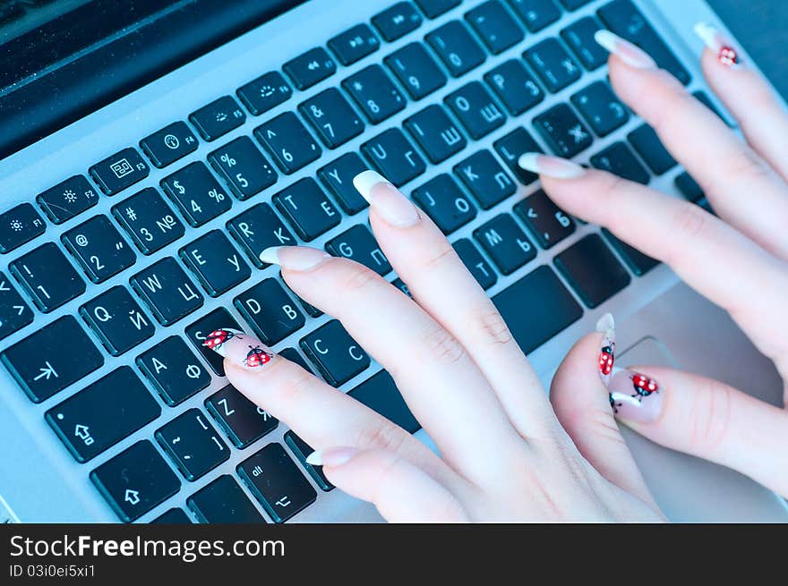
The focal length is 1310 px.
1. How long do you think the black keyboard key located at (x=103, y=413) is?
30 mm
